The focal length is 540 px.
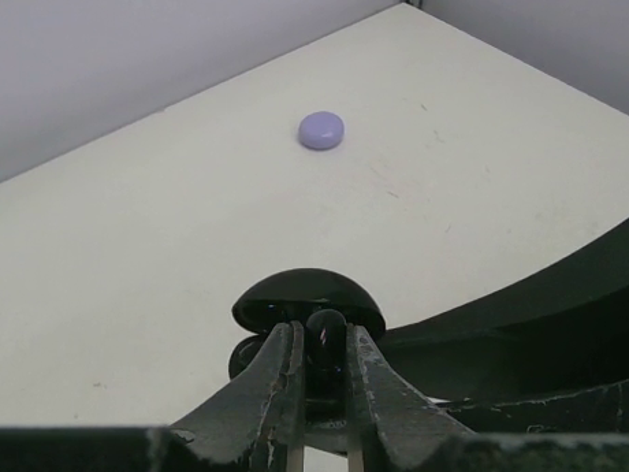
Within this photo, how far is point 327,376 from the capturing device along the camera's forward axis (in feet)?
0.495

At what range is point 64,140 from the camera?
0.626m

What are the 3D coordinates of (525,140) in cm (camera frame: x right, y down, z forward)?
(23.2, -10.4, 58.9)

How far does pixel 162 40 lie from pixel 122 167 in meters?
0.162

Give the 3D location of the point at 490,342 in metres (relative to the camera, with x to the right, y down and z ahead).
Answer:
(0.052, 0.032, 0.157)

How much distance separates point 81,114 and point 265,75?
0.225 m

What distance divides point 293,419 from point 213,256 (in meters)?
0.415

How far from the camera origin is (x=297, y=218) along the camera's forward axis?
52.5 centimetres

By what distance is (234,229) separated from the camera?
51.8 centimetres

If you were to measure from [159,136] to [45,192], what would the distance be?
0.445ft

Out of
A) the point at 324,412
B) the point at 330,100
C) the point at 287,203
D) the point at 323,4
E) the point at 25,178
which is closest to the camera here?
the point at 324,412

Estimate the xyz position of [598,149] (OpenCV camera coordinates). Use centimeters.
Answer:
(30.5, -9.2, 57.3)

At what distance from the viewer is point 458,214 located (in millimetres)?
519

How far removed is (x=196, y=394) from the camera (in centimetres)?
40.5

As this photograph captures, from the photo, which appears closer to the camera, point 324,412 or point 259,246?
point 324,412

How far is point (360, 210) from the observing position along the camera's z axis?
0.528 meters

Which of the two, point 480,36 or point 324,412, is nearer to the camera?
point 324,412

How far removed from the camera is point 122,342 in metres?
0.440

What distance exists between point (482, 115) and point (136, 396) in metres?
0.473

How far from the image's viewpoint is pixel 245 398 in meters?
0.090

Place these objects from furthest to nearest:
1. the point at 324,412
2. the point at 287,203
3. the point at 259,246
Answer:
the point at 287,203, the point at 259,246, the point at 324,412

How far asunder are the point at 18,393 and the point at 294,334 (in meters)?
0.373

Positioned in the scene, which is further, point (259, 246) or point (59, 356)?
point (259, 246)
